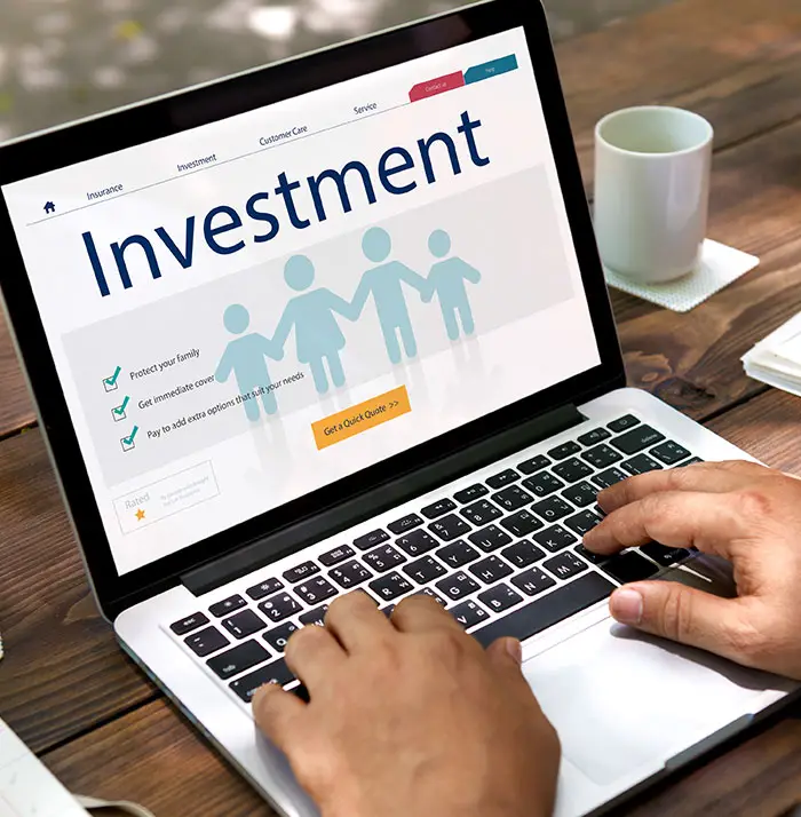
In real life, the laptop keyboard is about 24.9 centimeters long.
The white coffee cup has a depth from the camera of 101.6 centimeters.
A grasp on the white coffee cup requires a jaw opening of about 6.6 centimeters.
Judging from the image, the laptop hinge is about 20.7 centimeters long.
